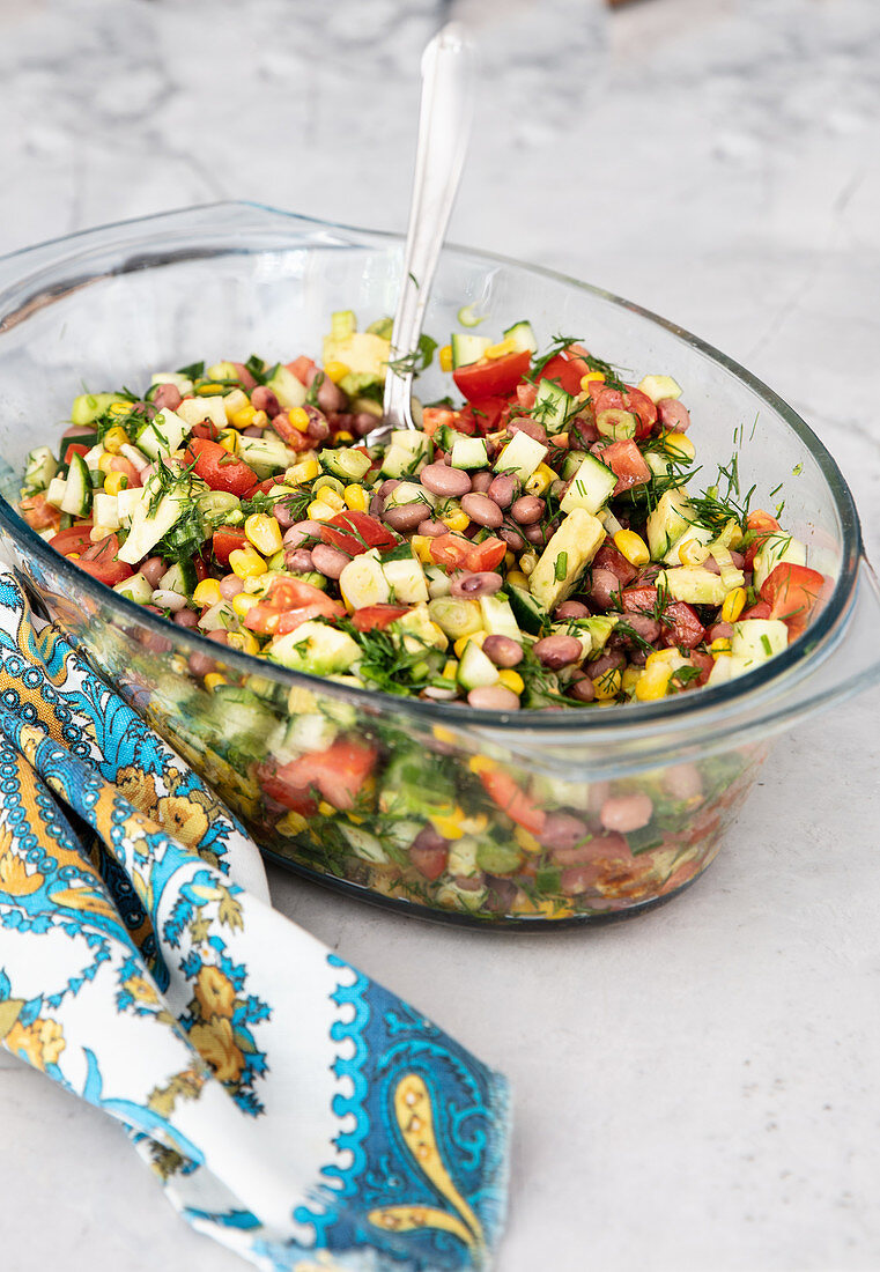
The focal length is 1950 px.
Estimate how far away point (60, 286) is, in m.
0.720
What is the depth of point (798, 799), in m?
0.646
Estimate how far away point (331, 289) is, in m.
0.754
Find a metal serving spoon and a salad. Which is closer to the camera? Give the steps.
Metal serving spoon: pixel (430, 205), depth ~ 68.0 cm
Salad: pixel (434, 598), depth ~ 59.2 cm
Depths: 59.2 < 68.0
Answer: salad
